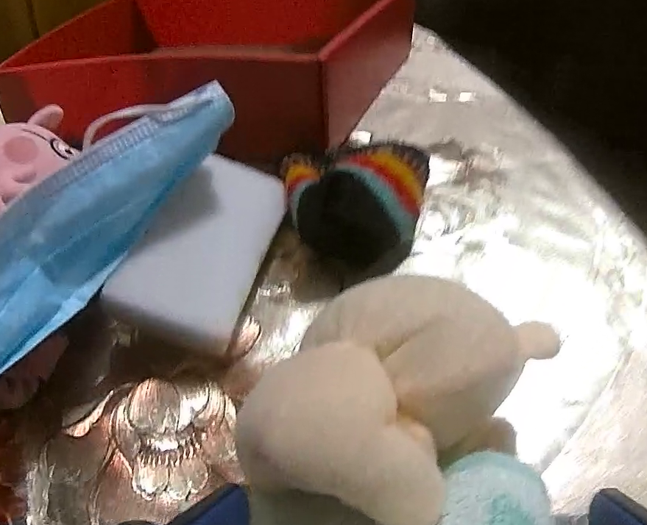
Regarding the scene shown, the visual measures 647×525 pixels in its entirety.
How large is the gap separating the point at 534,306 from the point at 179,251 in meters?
0.16

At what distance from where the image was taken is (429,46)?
0.45 m

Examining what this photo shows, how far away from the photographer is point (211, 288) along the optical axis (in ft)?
0.74

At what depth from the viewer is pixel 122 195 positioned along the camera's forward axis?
0.22 m

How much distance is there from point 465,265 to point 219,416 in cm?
13.2

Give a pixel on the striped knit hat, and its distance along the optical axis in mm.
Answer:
(355, 201), 237 mm

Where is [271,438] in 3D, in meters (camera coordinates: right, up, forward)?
(-0.013, -0.041, 0.126)

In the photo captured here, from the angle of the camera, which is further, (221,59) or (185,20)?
(185,20)

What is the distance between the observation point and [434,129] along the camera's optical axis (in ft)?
1.13

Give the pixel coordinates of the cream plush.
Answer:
(385, 384)

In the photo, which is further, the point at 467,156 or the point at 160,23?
the point at 160,23

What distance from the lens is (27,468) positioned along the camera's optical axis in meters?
0.19

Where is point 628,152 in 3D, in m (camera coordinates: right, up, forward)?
(0.389, 0.161, 0.634)

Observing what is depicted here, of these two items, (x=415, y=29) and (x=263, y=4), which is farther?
(x=415, y=29)

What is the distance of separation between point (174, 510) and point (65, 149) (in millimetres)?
178

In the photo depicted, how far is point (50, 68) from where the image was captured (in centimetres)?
33.0

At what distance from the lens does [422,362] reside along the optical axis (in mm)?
141

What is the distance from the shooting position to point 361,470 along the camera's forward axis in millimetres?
117

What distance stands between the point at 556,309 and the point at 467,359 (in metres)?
0.12
